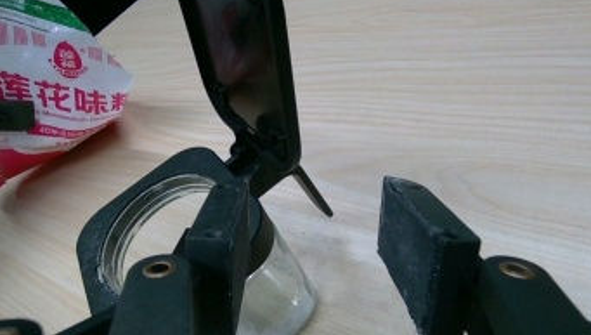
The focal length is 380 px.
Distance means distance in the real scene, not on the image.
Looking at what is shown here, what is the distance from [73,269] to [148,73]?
258 millimetres

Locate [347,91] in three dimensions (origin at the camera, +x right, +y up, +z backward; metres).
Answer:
(0.041, 0.060, -0.304)

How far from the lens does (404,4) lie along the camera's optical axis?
0.365m

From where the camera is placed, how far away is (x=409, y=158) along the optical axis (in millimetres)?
239

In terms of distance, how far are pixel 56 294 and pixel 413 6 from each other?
1.250 feet

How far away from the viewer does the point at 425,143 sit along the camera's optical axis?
244mm

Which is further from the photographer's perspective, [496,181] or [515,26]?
[515,26]

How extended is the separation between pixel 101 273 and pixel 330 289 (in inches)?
4.37

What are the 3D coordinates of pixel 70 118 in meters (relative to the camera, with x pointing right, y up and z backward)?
(-0.187, 0.040, -0.307)

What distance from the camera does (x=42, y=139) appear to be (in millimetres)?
304

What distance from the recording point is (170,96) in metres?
0.390

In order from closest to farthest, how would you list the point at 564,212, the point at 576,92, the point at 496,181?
the point at 564,212, the point at 496,181, the point at 576,92

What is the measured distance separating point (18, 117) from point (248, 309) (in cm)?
24.7

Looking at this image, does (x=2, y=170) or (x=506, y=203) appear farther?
(x=2, y=170)

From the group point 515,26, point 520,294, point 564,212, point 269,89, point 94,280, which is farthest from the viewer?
point 515,26

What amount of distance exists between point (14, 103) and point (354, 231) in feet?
0.877

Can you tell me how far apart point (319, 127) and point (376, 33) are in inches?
4.82

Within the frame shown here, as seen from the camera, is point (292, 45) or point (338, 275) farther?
point (292, 45)

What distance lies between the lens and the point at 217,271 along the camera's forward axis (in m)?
0.072

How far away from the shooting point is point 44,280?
0.270 metres

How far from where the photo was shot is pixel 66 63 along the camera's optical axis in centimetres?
29.1

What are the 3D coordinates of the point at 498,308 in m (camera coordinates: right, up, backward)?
(0.033, -0.023, -0.062)

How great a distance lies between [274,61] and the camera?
0.343 ft
